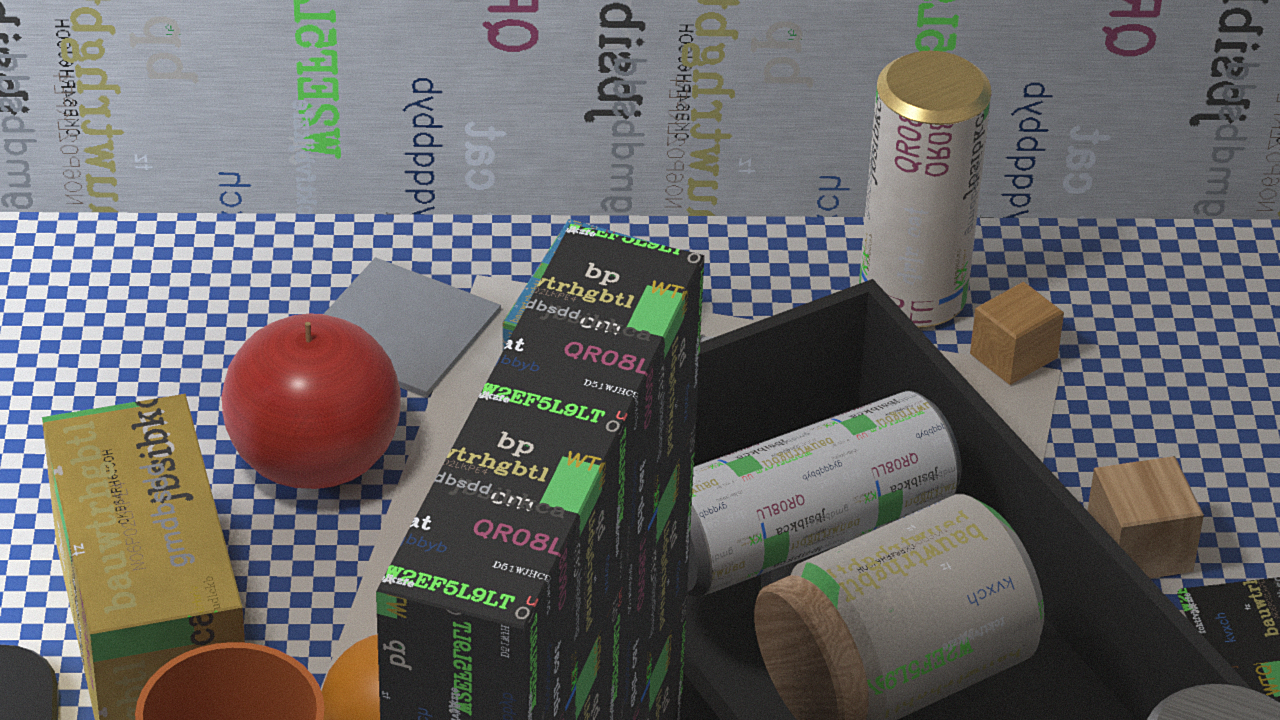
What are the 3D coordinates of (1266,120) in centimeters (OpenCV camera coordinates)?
(35.5, -13.6, 206.9)

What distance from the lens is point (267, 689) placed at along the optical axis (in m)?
1.488

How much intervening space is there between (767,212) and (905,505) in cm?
54.8

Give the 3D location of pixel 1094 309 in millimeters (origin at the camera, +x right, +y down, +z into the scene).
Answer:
(221, -25, 1776)

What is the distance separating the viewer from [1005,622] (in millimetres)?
1501

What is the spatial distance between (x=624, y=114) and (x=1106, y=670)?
584mm

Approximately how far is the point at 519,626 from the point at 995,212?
3.169 ft

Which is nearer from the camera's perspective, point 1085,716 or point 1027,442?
point 1085,716

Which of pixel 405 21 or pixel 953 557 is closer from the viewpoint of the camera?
pixel 953 557

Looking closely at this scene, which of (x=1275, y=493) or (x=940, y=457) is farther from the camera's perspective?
(x=1275, y=493)

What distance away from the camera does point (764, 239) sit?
180.8cm

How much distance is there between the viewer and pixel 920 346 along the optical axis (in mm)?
1641

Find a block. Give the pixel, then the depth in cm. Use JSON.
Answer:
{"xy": [1149, 513], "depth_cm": 161.9}

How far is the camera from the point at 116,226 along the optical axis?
1802 mm

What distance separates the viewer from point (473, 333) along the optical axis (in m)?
1.744

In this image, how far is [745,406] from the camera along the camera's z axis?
1673 mm

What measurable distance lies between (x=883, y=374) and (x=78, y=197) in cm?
60.2

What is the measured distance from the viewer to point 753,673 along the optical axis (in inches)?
62.55
